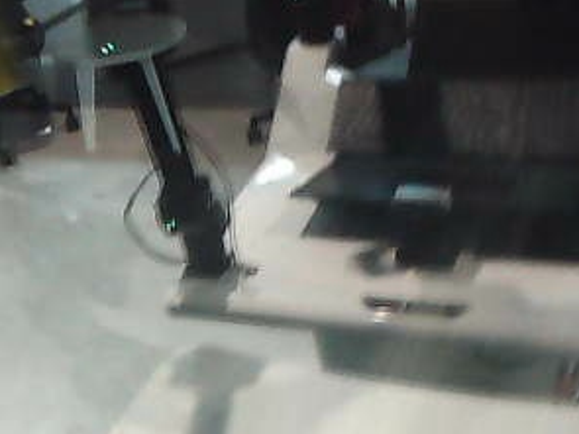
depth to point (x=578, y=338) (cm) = 106
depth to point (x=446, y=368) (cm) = 109
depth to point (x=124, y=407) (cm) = 111
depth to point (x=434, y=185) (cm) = 128
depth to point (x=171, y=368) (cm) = 117
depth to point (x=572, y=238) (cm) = 122
